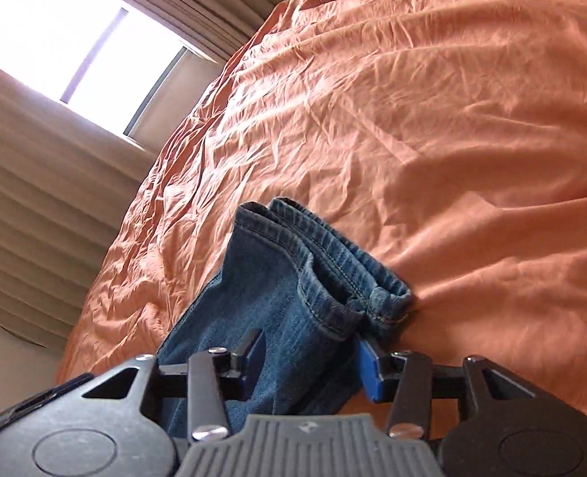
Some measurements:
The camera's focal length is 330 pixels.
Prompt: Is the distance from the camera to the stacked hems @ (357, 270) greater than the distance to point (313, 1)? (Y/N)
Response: N

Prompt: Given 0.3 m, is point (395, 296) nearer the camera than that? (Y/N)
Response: Y

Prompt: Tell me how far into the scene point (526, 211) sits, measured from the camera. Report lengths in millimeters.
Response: Point (526, 211) sits about 130 mm away.

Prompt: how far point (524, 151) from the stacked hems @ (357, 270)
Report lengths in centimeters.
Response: Just about 11.1 cm.

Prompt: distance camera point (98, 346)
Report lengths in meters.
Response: Maybe 0.628 m.

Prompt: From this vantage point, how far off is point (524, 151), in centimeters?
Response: Around 14.1 cm.

